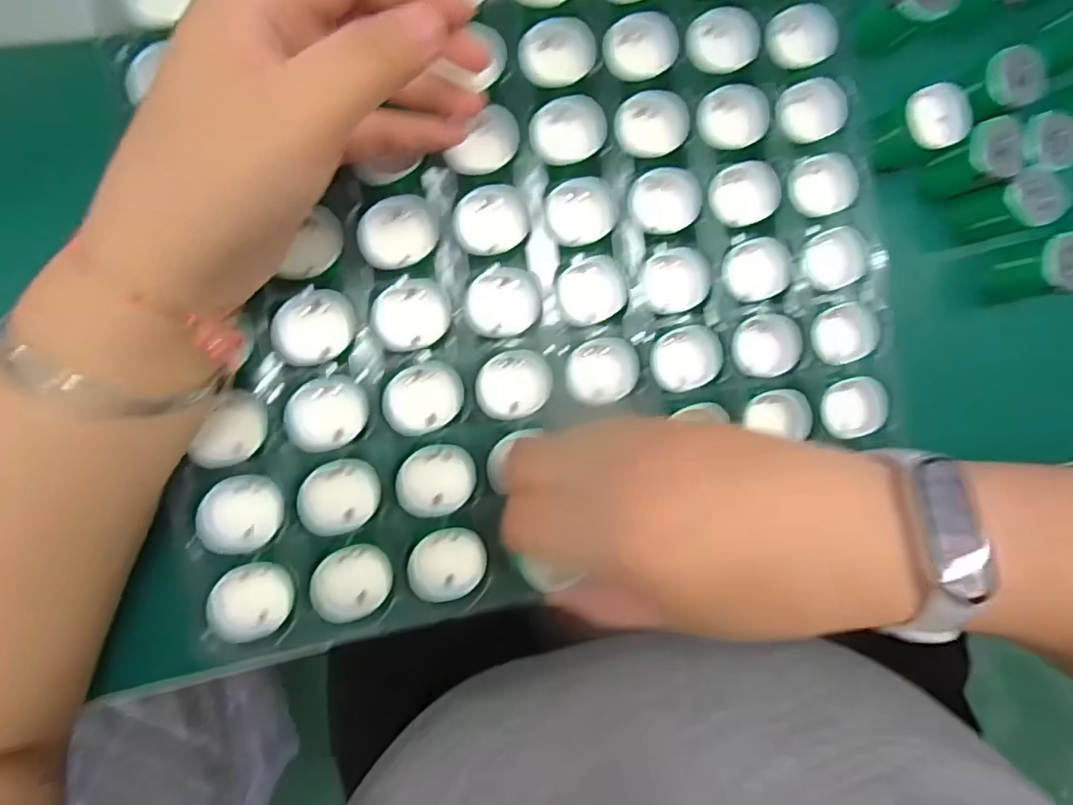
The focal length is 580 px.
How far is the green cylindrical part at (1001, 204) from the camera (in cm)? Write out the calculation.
Endpoints: (946, 218), (1069, 191)
True span ≈ 6.8 cm
Span in pixels = √((1069 - 946)² + (218 - 191)²) = 126 px
Depth = focal length × true span / span in pixels = 580 × 6.8 / 126 = 31.3 cm
